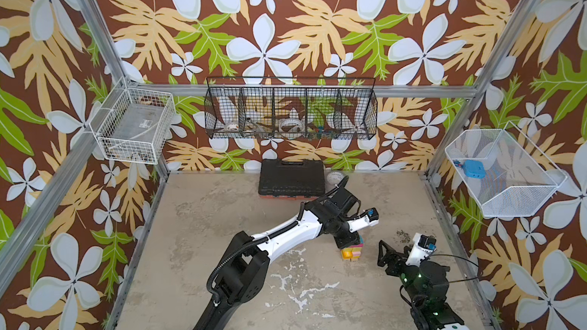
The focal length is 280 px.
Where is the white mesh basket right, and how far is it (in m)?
(507, 175), 0.829 m
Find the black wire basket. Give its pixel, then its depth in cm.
(243, 107), 98.8 cm
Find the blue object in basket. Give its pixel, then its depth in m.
(475, 169), 0.874 m
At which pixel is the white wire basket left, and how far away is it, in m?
(133, 124), 0.877 m
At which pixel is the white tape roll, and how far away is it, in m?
(290, 125), 1.008 m
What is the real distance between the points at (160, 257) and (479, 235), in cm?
111.3
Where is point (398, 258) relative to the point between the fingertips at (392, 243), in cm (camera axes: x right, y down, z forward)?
-2.4, 2.6, -10.2
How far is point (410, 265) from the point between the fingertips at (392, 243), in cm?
11.0
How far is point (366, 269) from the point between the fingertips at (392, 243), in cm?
15.5
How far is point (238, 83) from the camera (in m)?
0.941
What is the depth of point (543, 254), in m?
0.709
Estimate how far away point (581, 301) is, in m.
0.623
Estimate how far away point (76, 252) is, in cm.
73.9
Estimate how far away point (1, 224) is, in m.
0.530
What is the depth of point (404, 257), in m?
0.742
